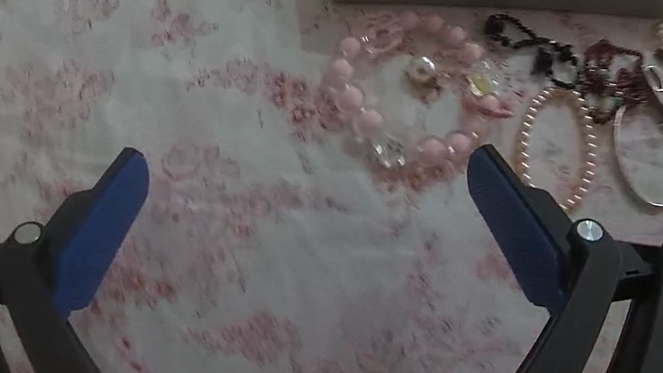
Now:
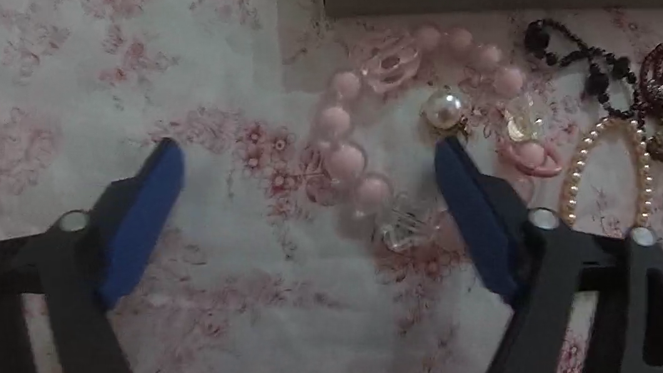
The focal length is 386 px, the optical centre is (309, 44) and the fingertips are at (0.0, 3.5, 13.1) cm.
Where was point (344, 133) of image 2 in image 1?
[349, 79]
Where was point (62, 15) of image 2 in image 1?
out of view
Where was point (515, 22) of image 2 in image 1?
[477, 16]
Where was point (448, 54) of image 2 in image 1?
[424, 34]
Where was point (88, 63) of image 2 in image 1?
[139, 26]
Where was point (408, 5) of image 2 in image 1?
out of view
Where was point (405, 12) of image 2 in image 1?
[392, 3]
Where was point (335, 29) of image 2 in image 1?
[339, 12]
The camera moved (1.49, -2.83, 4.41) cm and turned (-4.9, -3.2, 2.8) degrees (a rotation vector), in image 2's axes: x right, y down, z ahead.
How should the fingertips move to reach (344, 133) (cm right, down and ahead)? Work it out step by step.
In image 1: (349, 79)
Lens distortion: small
Without the rotation = (349, 79) rotated by (4.9, 3.2, -2.8) degrees = (372, 44)
Parallax in y = 44 - 133 = -89 px
Pixels from centre = 44 - 44 = 0 px
Depth = (focal length * move down - pixels from centre * move ahead) / parallax = (386 * (-2.83) - 0 * 4.41) / (-89) = (-1092.38 - 0) / (-89) = -1092.38 / (-89) = 12.3 cm
Right of the camera = (x - centre x) * depth / focal length = (344 - 309) * 12.3 / 386 = 1.1 cm
Down from the camera = (y - centre y) * depth / focal length = (133 - 44) * 12.3 / 386 = 2.8 cm
Offset = (right, down, depth) - fingertips = (1.1, 2.8, 12.3) - (0.0, 3.5, 13.1) = (1.1, -0.7, -0.8) cm
Between the fingers? yes
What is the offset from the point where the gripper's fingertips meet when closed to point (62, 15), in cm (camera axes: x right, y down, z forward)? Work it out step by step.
In image 1: out of view, so can't triangulate
Depth by eye ~ 15.5 cm
Right of the camera ~ -11.7 cm
Down from the camera ~ -1.4 cm
Offset = (right, down, depth) - fingertips = (-11.7, -1.4, 15.5) - (0.0, 3.5, 13.1) = (-11.7, -4.9, 2.4) cm
Between the fingers? no
